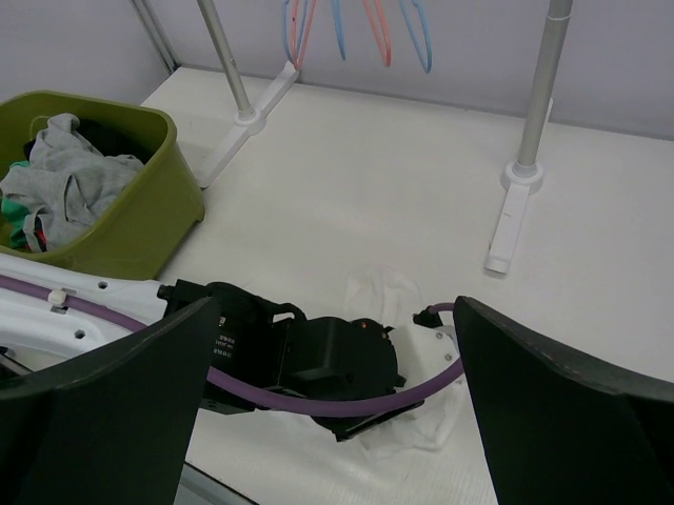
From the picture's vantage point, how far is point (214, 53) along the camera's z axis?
95.1cm

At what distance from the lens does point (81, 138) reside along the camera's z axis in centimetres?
59.3

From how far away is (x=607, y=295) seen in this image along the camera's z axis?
0.519 meters

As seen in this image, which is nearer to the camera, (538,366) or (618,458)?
(618,458)

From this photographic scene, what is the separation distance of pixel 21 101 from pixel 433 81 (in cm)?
72.4

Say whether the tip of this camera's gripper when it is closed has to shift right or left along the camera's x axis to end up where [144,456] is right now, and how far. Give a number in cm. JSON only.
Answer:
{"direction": "left", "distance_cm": 4.4}

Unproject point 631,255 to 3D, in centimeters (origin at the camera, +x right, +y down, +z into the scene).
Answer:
(39.2, -0.4, 54.4)

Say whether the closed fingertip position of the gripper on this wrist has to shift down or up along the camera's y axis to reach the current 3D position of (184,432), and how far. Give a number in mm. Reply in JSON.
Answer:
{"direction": "down", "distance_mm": 33}

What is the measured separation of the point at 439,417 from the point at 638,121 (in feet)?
1.951

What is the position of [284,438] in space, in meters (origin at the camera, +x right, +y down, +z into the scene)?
(-0.063, 0.212, 0.480)

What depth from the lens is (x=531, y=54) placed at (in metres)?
0.660

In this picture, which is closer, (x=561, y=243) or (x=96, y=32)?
(x=561, y=243)

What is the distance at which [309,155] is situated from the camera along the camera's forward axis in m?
0.748

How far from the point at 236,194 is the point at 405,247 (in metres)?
0.316

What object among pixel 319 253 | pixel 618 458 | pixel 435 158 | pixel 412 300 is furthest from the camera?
pixel 435 158

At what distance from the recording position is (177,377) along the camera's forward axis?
0.371 feet

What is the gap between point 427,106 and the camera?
77.4cm

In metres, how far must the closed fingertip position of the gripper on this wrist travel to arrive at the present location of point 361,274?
0.442

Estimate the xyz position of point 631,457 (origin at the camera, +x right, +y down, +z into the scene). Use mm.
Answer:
(44, 30, 60)

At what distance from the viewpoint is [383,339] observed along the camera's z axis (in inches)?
11.26

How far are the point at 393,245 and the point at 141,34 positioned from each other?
2.662ft

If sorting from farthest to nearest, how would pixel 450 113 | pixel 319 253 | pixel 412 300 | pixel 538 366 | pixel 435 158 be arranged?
pixel 450 113, pixel 435 158, pixel 319 253, pixel 412 300, pixel 538 366

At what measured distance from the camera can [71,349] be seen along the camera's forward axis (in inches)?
9.96

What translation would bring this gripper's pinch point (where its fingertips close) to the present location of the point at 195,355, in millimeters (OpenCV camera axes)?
(-43, 12, -23)

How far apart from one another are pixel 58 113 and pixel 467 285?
734 millimetres

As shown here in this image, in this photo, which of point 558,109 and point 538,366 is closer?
point 538,366

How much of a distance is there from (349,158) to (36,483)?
699mm
